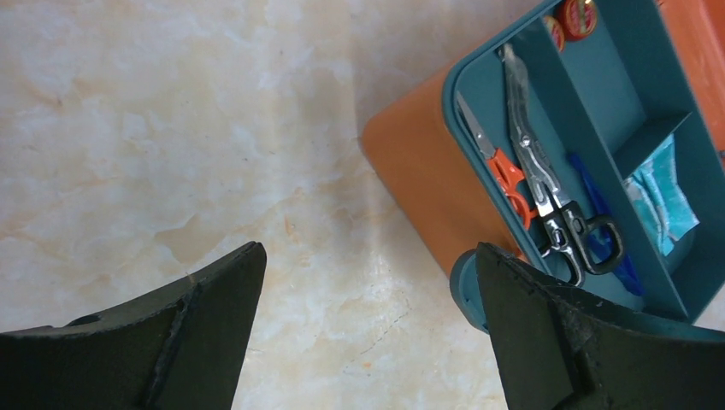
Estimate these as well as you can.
Query: If the teal latch located at (466, 286) drifted to the right in the image and the teal packet located at (663, 192) didn't move, would the two get closer horizontally?
Result: yes
Query: Does moving the teal latch located at (466, 286) leftward, as the camera sees it, eat into the gap between it and the teal packet located at (663, 192)?
Result: no
